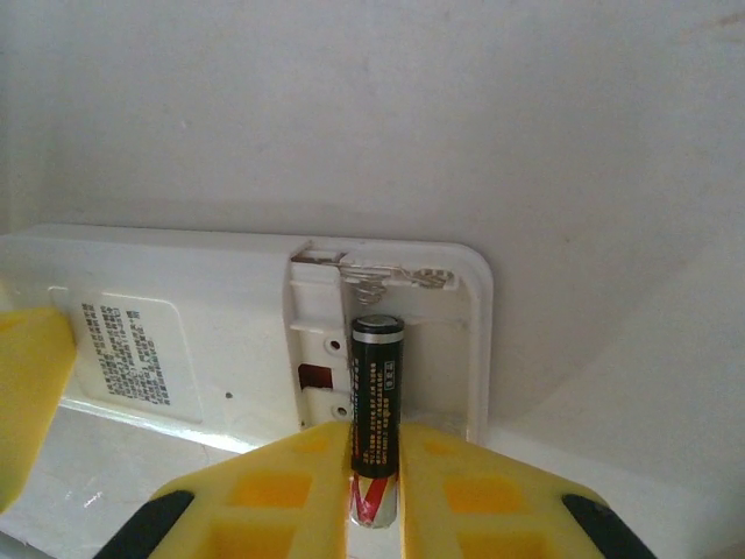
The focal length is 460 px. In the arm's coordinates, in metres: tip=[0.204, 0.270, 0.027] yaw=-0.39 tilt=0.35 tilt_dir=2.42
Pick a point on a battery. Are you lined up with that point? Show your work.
Battery: pixel (376, 332)
Going straight down, the gripper lands at: (376, 443)
Gap right in the image ≈ 0.001 m
Gap up in the image ≈ 0.026 m
Image right, in the arm's axes = (cos(yaw), sin(yaw)) = (cos(-0.39), sin(-0.39)) = (0.925, -0.380)
Image up, in the arm's axes = (-sin(yaw), cos(yaw)) = (0.380, 0.925)
Move = gap right · image right + gap up · image up = 0.001 · (0.925, -0.380) + 0.026 · (0.380, 0.925) = (0.011, 0.024) m
Goal = tip + move = (0.204, 0.270) + (0.011, 0.024) = (0.215, 0.294) m
Length of the move = √(0.011² + 0.024²) = 0.026 m
Lined up (within 0.02 m)? 0.026 ≥ 0.02, so no
